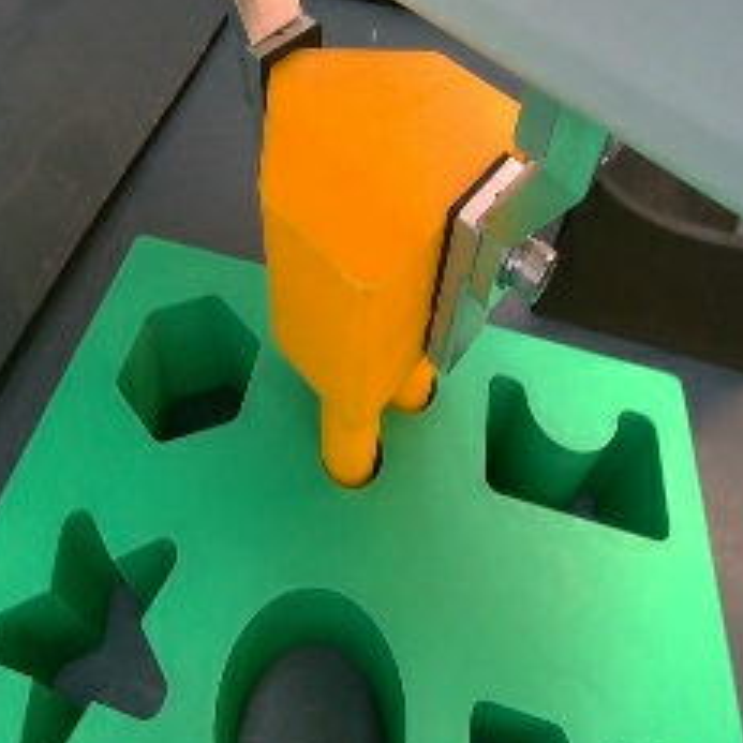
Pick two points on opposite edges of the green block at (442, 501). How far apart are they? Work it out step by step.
Real size ≈ 23.5 cm
Opposite edges: (1, 501), (699, 501)
Size in the image = 699 - 1 = 698 px
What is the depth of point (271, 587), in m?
0.154
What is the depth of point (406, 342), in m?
0.126
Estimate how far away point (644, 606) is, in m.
0.154
